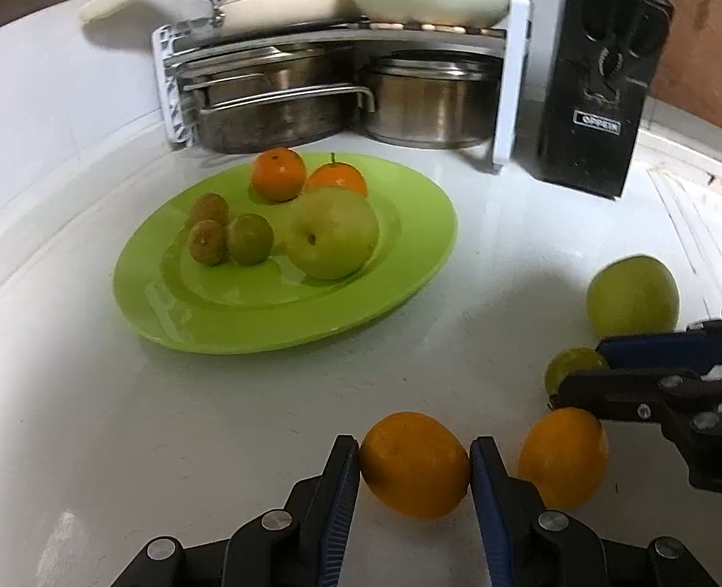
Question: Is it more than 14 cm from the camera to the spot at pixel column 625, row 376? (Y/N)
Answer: N

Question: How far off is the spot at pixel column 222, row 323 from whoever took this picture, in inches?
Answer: 7.1 in or so.

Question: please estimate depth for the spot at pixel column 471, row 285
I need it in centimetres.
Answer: Roughly 21.2 cm.

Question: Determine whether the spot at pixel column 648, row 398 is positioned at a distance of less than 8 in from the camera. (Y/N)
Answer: Y

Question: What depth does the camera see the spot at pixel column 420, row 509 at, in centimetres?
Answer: The spot at pixel column 420, row 509 sits about 10.1 cm away.

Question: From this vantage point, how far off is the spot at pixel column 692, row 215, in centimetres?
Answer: That's 29.5 cm.

